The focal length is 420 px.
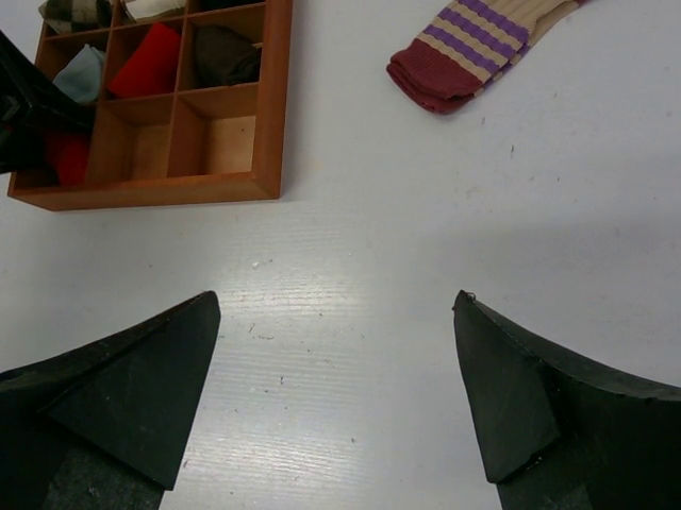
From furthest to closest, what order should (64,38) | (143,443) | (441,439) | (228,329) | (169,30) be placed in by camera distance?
(64,38)
(169,30)
(228,329)
(441,439)
(143,443)

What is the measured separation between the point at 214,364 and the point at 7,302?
247mm

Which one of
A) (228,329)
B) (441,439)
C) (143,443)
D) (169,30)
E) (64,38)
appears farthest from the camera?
(64,38)

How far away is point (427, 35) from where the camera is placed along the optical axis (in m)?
0.380

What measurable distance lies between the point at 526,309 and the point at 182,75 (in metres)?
0.359

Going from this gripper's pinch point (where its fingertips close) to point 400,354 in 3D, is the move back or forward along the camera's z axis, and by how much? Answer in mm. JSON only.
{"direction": "forward", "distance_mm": 183}

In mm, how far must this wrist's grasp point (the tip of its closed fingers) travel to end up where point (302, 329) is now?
212

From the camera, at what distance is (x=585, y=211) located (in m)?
0.324

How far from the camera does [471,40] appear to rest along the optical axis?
0.368 meters

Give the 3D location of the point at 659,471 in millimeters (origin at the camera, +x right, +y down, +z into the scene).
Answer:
(40, 28, 54)

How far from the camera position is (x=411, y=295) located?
1.115 ft

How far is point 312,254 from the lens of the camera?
36.6 centimetres

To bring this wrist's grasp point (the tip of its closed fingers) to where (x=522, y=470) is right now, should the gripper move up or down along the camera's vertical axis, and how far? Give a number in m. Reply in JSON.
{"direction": "down", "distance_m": 0.028}

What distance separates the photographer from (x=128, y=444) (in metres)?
0.090

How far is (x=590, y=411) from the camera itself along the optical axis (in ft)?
0.208

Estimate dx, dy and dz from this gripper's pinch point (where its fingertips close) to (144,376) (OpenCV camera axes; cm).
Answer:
(-4.2, 1.0, -5.2)

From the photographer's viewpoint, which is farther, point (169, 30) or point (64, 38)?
point (64, 38)

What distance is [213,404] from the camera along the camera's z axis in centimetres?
35.6

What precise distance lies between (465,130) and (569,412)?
0.325 metres

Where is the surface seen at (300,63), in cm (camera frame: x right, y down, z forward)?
(-4.8, -18.7, 41.0)

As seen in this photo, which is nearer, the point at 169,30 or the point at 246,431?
the point at 246,431

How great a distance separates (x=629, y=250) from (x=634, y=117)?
0.110 metres

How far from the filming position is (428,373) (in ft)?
1.065

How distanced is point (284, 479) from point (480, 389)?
272 mm

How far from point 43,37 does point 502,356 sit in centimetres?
54.1

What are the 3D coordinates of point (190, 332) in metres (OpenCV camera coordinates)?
(-0.047, 0.024, 0.124)

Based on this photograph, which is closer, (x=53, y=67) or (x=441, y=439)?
(x=441, y=439)
